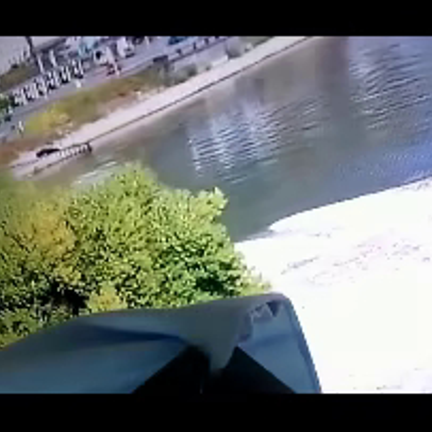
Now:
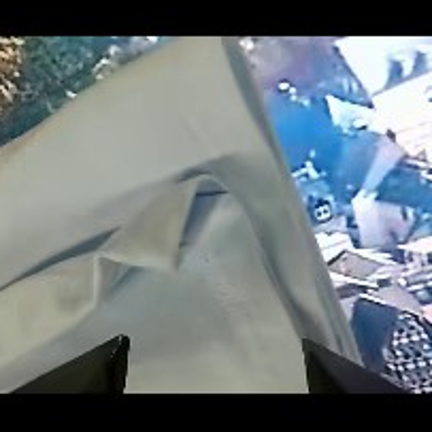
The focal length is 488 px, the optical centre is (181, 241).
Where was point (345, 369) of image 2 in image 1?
on the gripper
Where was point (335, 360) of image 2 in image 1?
on the gripper
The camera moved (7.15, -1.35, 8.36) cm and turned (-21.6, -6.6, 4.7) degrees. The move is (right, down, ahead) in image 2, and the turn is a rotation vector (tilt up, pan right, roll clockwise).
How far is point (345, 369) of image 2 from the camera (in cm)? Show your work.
Same point in image 1: it moves with the camera, so can't triangulate
Estimated depth ≈ 15.7 cm
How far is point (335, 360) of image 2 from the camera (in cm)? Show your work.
Same point in image 1: it moves with the camera, so can't triangulate
Estimated depth ≈ 16.6 cm
